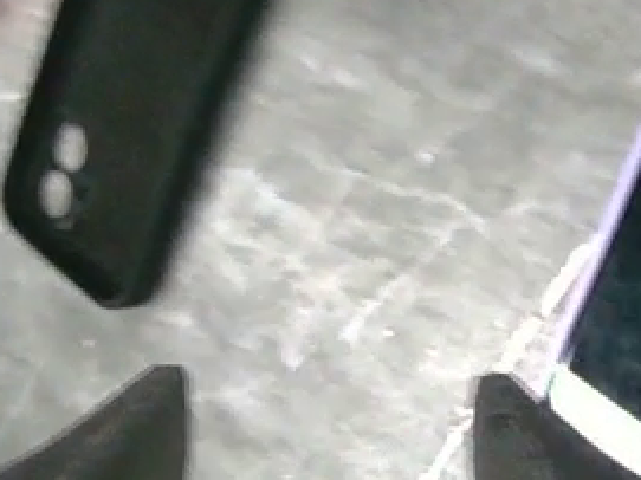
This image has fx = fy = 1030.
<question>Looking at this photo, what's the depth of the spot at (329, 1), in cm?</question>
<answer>~28.5 centimeters</answer>
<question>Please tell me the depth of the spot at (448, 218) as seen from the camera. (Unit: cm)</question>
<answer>~26.0 centimeters</answer>
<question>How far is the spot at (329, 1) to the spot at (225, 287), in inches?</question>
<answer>~3.5 inches</answer>
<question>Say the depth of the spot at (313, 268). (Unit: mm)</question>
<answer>~287 millimeters</answer>
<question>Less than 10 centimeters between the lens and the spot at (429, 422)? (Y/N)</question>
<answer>N</answer>
